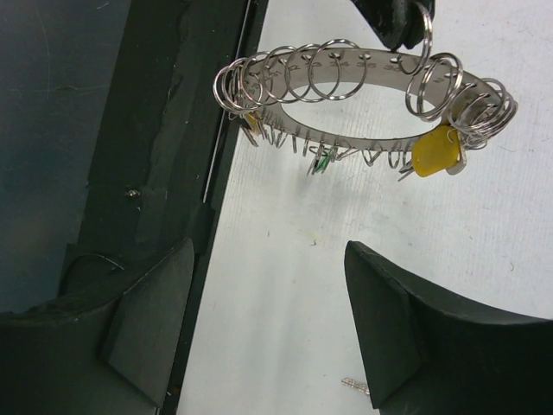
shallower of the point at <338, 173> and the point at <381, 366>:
point at <381, 366>
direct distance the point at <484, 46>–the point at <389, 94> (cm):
12.0
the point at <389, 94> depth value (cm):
37.4
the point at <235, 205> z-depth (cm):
37.3
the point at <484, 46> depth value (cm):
37.4
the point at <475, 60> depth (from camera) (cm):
37.3
